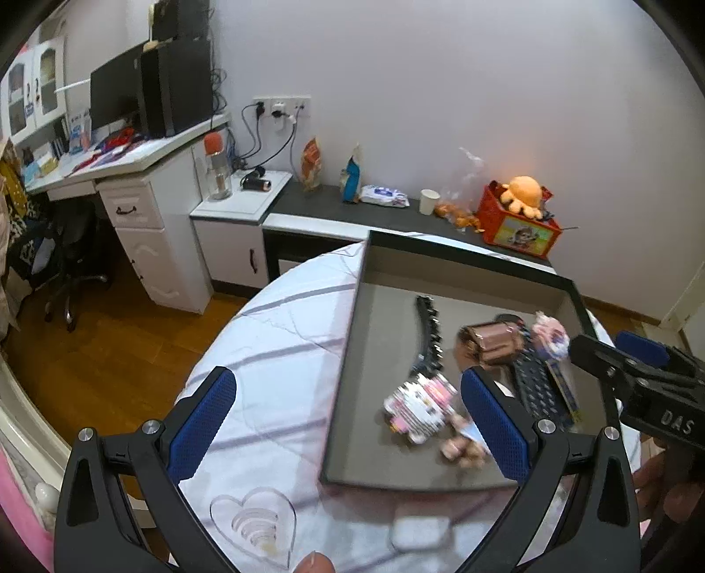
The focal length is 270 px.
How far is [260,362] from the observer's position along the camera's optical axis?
224 mm

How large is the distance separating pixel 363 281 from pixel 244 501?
244 millimetres

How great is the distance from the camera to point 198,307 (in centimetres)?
106.3

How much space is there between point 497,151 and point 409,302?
0.99 meters

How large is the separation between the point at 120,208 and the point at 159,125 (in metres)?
0.32

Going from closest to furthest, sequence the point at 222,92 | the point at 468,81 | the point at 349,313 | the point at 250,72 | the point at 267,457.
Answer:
the point at 267,457
the point at 349,313
the point at 468,81
the point at 250,72
the point at 222,92

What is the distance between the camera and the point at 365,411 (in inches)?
8.02

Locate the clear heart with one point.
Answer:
(254, 525)

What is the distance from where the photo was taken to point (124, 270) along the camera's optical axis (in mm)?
1223

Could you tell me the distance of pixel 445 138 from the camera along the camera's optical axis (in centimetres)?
89.3

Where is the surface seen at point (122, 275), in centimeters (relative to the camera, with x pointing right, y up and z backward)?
(-131.5, 8.4, -119.6)

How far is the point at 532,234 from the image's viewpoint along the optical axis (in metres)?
0.87

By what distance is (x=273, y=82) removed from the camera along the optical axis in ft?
2.69

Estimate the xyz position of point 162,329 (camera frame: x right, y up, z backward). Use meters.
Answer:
(-0.829, -0.176, -1.020)

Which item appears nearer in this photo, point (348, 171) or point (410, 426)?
point (410, 426)

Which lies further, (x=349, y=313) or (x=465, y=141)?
(x=465, y=141)

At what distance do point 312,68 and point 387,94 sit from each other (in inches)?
12.11

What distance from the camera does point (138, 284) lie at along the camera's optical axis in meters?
1.17
